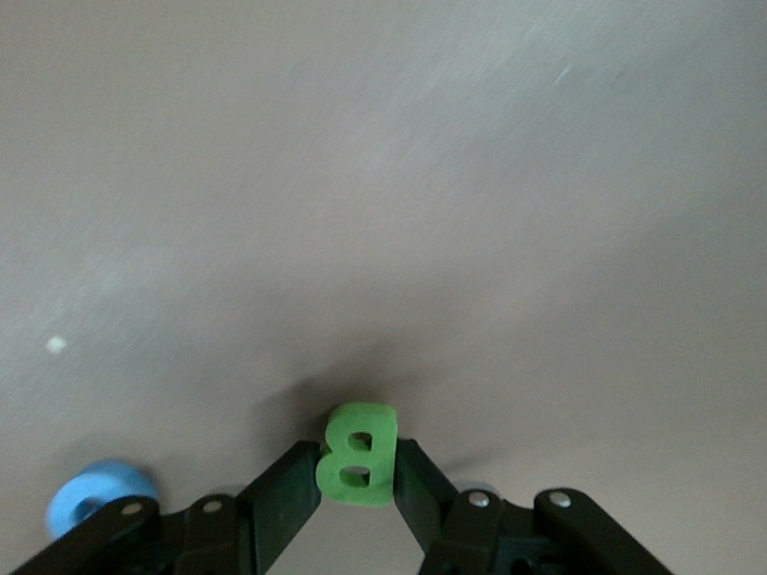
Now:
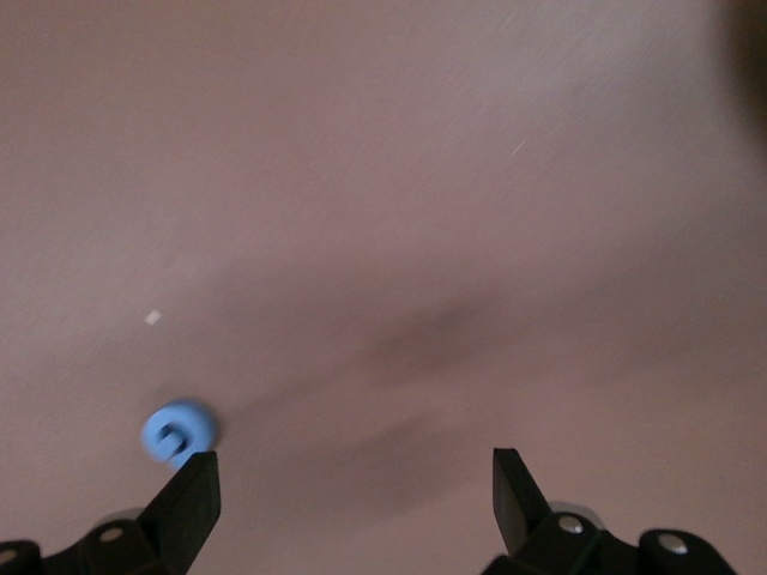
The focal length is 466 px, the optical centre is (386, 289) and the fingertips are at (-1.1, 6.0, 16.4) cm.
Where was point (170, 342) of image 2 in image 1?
[84, 378]
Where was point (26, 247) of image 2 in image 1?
out of view
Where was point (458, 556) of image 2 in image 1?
out of view
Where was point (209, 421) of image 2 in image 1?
[147, 489]
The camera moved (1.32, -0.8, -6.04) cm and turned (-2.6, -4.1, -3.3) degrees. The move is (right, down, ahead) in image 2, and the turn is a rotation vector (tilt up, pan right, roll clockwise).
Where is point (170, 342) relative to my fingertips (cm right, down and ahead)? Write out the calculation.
In image 1: (84, 378)
Lens distortion: small
Without the rotation = (84, 378) rotated by (2.6, 4.1, 3.3) degrees = (127, 337)
Shift in x = 127 - 170 = -43 px
Pixels from centre = 127 - 386 = -259 px
Depth = (focal length * move right - pixels from centre * move ahead) / shift = (466 * 1.32 - (-259) * (-6.04)) / (-43) = (615.12 - 1564.36) / (-43) = -949.24 / (-43) = 22.1 cm
Right of the camera = (x - centre x) * depth / focal length = (170 - 386) * 22.1 / 466 = -10.2 cm
Down from the camera = (y - centre y) * depth / focal length = (342 - 289) * 22.1 / 466 = 2.5 cm
Offset = (right, down, depth) - fingertips = (-10.2, 2.5, 22.1) - (-1.1, 6.0, 16.4) = (-9.1, -3.5, 5.7) cm
Between the fingers? no
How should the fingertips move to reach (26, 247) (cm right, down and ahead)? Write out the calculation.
In image 1: out of view, so can't triangulate
Estimated depth ≈ 21.7 cm
Right of the camera ≈ -17.0 cm
Down from the camera ≈ -2.0 cm
Offset = (right, down, depth) - fingertips = (-17.0, -2.0, 21.7) - (-1.1, 6.0, 16.4) = (-15.9, -8.0, 5.3) cm
Between the fingers? no
